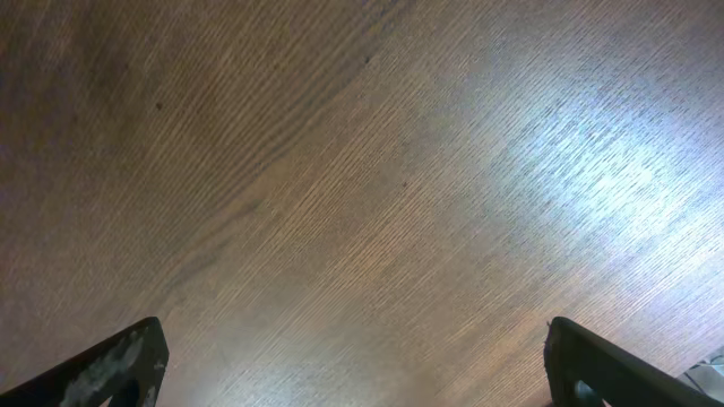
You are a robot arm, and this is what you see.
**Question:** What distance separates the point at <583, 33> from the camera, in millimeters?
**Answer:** 210

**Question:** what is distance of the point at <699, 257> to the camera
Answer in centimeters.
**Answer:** 27.2

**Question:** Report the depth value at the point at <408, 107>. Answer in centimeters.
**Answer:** 22.2

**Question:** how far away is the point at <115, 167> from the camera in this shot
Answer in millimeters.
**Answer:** 228

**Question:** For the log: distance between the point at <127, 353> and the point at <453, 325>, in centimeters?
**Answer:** 25.0

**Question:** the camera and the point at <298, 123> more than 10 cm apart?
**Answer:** yep

